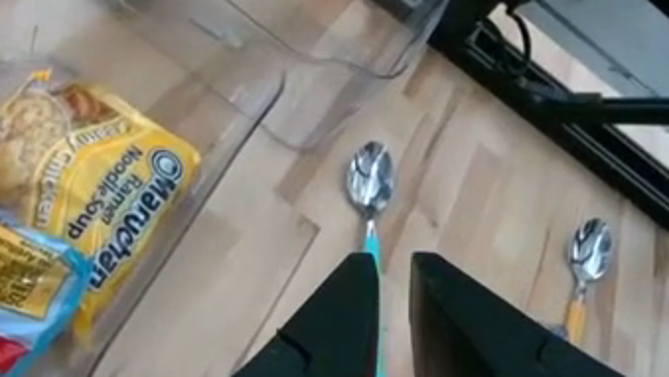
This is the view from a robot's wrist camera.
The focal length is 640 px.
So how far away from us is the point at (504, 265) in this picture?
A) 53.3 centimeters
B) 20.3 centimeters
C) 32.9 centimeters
A
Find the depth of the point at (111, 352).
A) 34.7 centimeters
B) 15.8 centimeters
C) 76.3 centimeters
A
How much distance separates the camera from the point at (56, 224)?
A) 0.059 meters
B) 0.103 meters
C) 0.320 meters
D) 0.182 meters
C
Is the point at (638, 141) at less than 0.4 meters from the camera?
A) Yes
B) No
B
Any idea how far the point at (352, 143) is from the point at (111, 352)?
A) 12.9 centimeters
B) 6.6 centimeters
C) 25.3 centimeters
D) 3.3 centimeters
C
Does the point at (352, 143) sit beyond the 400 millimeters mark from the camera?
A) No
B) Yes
B
